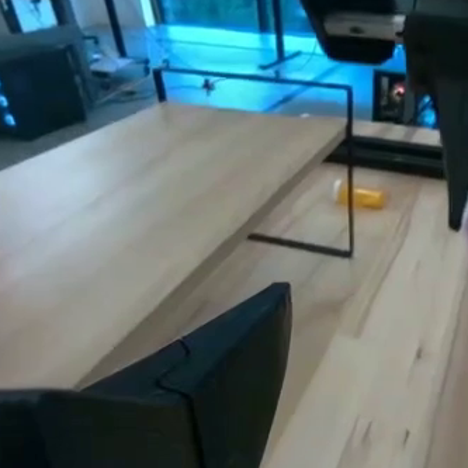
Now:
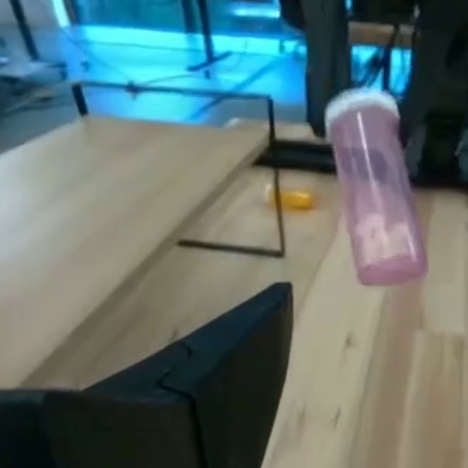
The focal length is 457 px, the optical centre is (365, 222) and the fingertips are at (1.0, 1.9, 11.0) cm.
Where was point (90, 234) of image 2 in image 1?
[160, 219]
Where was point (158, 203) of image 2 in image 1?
[230, 191]
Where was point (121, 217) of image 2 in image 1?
[193, 204]
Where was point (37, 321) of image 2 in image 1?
[99, 310]
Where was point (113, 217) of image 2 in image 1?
[184, 203]
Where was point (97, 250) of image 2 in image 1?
[166, 238]
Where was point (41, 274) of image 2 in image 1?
[108, 259]
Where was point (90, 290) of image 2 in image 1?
[156, 280]
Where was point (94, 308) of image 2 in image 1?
[159, 301]
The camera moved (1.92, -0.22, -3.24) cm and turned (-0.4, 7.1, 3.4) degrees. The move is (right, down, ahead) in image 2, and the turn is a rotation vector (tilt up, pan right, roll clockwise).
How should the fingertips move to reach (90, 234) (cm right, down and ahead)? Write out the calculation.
Match in image 1: (160, 219)
Lens distortion: small
With the camera's turn undone = (160, 219) rotated by (0.4, -7.1, -3.4) degrees = (88, 230)
Disparity in y = 230 - 234 = -4 px, too small to triangulate
Estimated depth ~ 27.9 cm
Right of the camera ~ -17.0 cm
Down from the camera ~ 0.7 cm
From the fingertips = (right, down, depth) - fingertips = (-17.0, 0.7, 27.9) - (1.0, 1.9, 11.0) = (-18.0, -1.2, 16.9) cm
Is that point where the fingertips would close? no
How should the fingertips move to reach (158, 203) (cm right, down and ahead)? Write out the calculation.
Match in image 1: (230, 191)
Lens distortion: small
With the camera's turn undone = (230, 191) rotated by (0.4, -7.1, -3.4) degrees = (164, 196)
Disparity in y = 196 - 203 = -7 px, too small to triangulate
Estimated depth ~ 31.4 cm
Right of the camera ~ -14.4 cm
Down from the camera ~ -1.3 cm
From the fingertips = (right, down, depth) - fingertips = (-14.4, -1.3, 31.4) - (1.0, 1.9, 11.0) = (-15.4, -3.2, 20.4) cm
Is that point where the fingertips would close? no
